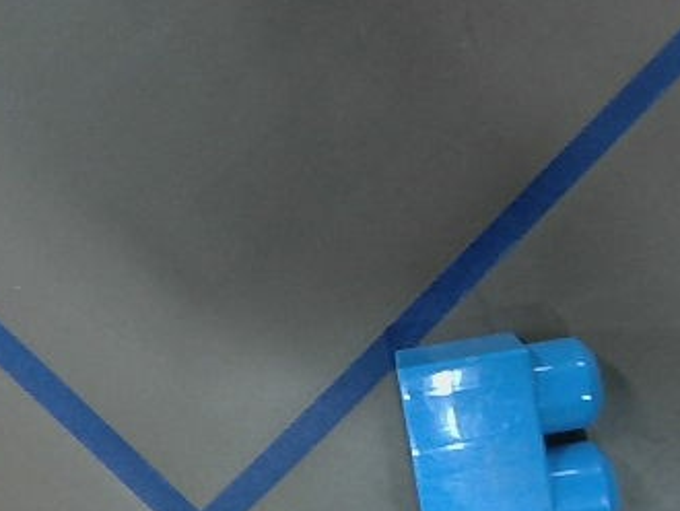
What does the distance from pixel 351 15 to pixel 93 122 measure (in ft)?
0.27

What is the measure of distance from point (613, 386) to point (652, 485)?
0.03 metres

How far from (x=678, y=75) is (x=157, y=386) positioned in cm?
18.4

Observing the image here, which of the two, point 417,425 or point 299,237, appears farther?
point 299,237

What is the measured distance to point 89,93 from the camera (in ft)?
0.96

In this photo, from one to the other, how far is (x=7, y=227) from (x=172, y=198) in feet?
0.16

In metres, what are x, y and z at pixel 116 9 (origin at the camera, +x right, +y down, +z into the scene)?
(-0.066, -0.073, 0.292)

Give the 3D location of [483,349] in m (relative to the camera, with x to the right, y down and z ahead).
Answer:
(0.040, 0.027, 0.267)

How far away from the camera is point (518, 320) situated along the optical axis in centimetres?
28.9

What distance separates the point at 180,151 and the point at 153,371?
0.07m

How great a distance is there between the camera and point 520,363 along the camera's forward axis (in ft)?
0.85

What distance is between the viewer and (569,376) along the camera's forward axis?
26.2 centimetres

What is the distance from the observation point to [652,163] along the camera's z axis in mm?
283

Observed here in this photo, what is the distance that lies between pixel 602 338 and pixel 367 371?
0.07 m

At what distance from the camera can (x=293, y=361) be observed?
0.967 feet

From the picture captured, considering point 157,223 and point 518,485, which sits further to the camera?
point 157,223

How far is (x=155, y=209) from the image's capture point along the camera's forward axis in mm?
295

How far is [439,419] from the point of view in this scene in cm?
25.8

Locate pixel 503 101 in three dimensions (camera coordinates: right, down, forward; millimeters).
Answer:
(49, -46, 285)

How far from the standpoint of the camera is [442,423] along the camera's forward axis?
0.26 m

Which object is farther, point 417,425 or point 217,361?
point 217,361
